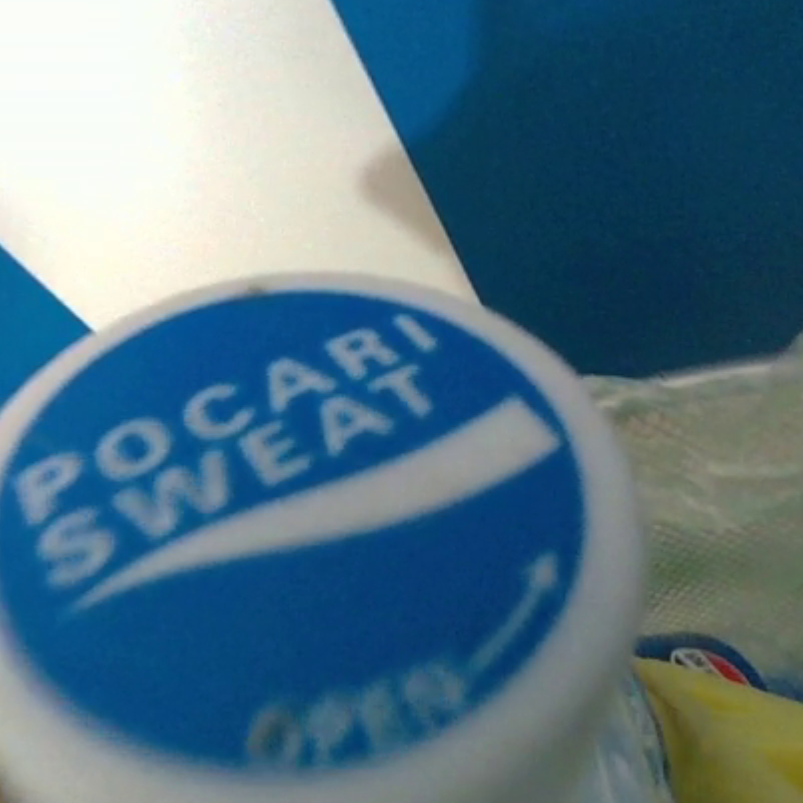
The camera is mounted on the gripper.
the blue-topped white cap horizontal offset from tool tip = 0.5 cm to the left.
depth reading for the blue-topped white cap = 6.0 cm.
